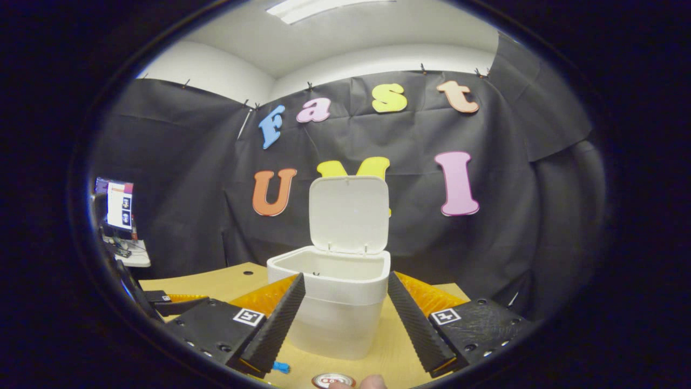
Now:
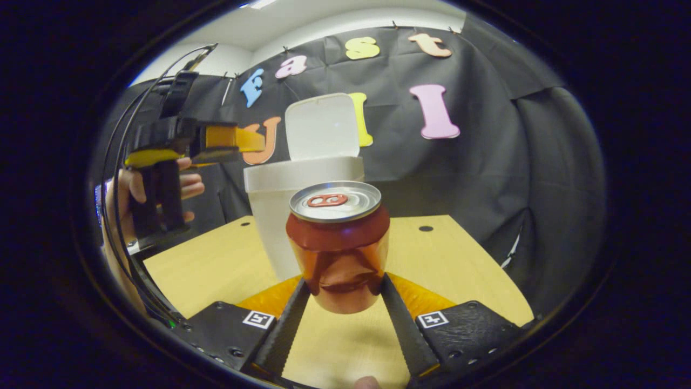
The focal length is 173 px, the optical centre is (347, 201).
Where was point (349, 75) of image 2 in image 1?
[373, 132]
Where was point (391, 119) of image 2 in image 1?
[412, 192]
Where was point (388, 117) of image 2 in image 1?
[410, 189]
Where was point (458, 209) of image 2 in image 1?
[465, 278]
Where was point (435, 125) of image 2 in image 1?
[456, 201]
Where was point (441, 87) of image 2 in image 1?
[467, 155]
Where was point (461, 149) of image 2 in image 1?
[477, 223]
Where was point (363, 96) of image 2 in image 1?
[386, 162]
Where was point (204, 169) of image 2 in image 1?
[210, 204]
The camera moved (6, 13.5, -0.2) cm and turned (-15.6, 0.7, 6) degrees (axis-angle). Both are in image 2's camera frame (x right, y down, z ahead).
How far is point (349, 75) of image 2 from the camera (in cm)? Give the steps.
In image 1: (373, 132)
Lens distortion: too large to triangulate
Estimated depth: about 63.8 cm
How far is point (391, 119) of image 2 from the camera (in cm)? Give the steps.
In image 1: (412, 192)
Lens distortion: too large to triangulate
Estimated depth: about 62.7 cm
